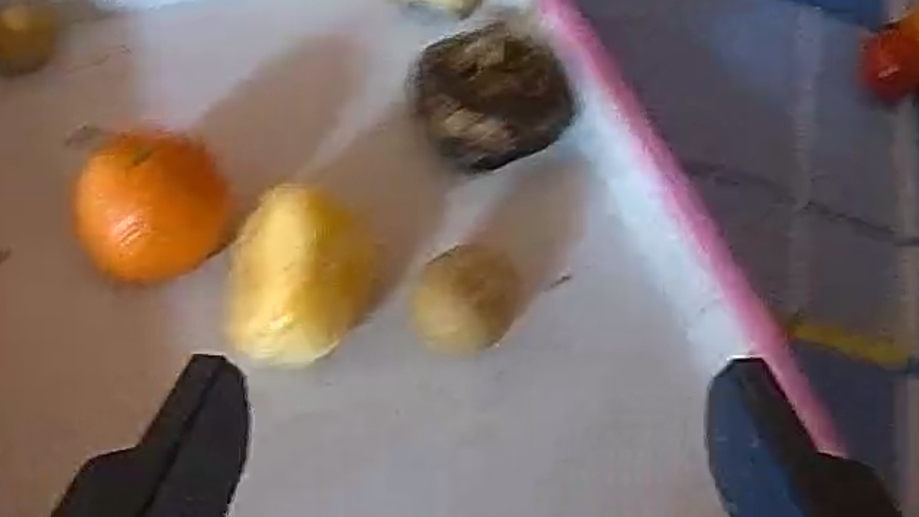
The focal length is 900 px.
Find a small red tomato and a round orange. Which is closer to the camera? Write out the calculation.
Small red tomato: at (890, 69), depth ≈ 29.7 cm
Round orange: at (155, 200), depth ≈ 21.4 cm
Comparison: 21.4 < 29.7
Closer to the camera: round orange
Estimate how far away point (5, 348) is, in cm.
21.3
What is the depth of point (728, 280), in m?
0.212
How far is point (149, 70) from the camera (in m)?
0.289
